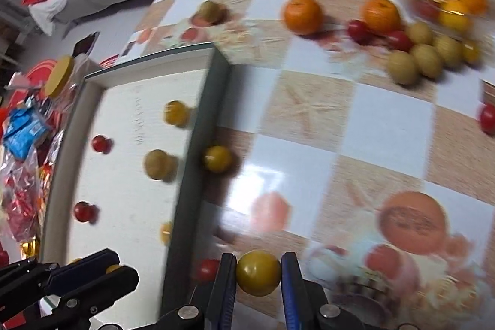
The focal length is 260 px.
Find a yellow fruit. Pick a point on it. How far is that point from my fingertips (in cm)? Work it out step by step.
Where the fingertips would meet: pixel (259, 268), depth ≈ 12.9 cm
Yellow fruit: pixel (259, 271), depth ≈ 11.2 cm
Forward = object depth − fingertip depth = 11.2 − 12.9 = -1.7 cm
Right of the fingertips ≈ 0.0 cm
Down from the fingertips ≈ -0.3 cm
Distance = √(forward² + right² + down²) = √((-1.7)² + 0.0² + (-0.3)²) = 1.7 cm
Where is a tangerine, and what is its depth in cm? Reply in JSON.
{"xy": [302, 13], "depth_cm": 18.2}
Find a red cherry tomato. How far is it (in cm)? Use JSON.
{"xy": [207, 271], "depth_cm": 18.2}
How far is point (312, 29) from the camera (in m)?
0.193
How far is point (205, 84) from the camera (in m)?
0.196
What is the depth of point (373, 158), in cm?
17.3
